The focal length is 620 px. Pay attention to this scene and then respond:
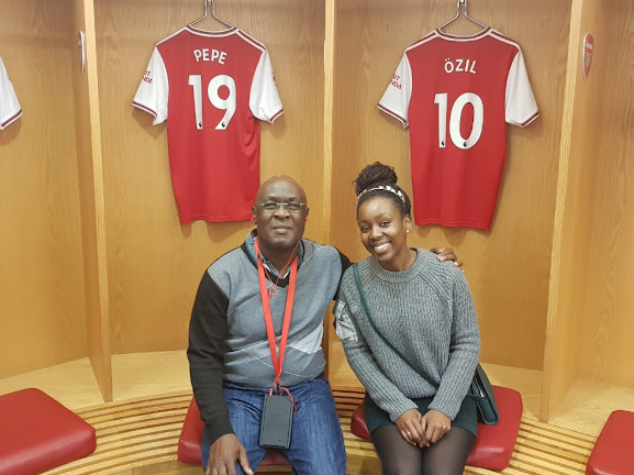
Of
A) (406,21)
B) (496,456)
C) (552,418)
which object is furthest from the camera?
(406,21)

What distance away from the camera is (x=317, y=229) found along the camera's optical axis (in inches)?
111

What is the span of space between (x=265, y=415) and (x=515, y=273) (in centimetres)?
148

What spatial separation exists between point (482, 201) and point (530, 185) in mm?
218

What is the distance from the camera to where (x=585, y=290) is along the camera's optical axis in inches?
107

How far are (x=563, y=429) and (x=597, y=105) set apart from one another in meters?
1.25

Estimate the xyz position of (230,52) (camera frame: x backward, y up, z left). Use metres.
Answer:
(-2.75, 0.83, 0.39)

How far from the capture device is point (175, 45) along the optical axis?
106 inches

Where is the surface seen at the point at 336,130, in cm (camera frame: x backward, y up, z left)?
(-289, 50, -9)

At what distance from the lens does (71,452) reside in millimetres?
2000

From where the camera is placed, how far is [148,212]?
2910 millimetres

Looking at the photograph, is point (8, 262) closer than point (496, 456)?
No

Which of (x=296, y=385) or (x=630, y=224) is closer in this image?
(x=296, y=385)

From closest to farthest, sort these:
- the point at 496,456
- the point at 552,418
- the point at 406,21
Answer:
the point at 496,456 → the point at 552,418 → the point at 406,21

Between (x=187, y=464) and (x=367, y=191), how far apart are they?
42.2 inches

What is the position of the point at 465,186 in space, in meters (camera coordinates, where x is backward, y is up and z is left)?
(-2.76, 0.23, -0.66)

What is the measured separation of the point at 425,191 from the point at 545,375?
3.11 ft

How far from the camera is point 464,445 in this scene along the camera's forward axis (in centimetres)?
185

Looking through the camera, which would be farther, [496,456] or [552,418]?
[552,418]

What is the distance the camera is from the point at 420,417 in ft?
6.09

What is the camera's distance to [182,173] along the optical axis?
2809mm

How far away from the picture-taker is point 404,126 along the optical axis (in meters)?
2.81

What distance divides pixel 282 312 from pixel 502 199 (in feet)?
4.36
